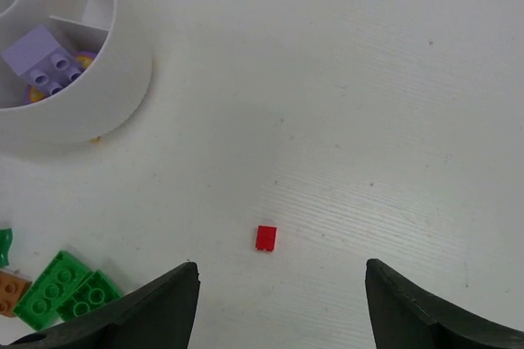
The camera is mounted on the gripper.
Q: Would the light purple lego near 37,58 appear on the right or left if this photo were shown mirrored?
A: Right.
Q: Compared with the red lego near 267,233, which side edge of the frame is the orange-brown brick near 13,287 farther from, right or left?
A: Right.
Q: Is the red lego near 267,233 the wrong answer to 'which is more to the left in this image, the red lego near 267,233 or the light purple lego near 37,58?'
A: Yes.
